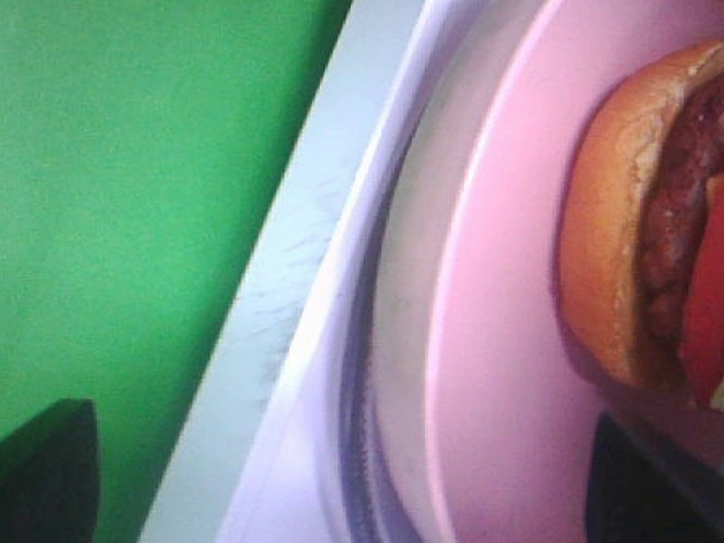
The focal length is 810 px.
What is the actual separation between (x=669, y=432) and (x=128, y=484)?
0.631ft

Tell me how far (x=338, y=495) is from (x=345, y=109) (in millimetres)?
102

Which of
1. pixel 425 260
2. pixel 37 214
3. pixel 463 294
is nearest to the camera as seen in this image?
pixel 425 260

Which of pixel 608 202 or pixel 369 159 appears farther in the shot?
pixel 608 202

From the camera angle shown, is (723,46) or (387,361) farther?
(723,46)

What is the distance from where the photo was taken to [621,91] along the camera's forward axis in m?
0.238

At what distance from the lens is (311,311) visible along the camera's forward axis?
0.197 metres

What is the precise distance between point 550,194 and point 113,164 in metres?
0.125

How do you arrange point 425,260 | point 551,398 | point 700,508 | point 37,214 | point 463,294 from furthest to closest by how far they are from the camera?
point 551,398
point 463,294
point 37,214
point 425,260
point 700,508

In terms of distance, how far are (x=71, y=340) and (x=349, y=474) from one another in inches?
3.16

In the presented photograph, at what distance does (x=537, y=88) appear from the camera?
0.741 ft

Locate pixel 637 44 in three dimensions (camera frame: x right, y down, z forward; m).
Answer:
(0.084, -0.069, 0.247)

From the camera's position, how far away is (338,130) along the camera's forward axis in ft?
0.673

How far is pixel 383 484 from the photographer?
0.714 ft

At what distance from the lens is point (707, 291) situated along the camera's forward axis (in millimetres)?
208

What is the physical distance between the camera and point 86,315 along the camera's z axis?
20.9cm

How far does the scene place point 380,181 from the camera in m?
0.198

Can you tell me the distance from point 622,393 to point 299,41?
16.6 cm

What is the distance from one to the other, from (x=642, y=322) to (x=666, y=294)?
14 millimetres

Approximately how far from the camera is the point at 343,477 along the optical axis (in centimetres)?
21.6

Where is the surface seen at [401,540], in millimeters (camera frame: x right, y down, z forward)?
(11, 75, 229)

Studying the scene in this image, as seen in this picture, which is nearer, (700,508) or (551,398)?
(700,508)

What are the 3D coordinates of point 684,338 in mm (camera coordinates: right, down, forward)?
(86, 18, 217)
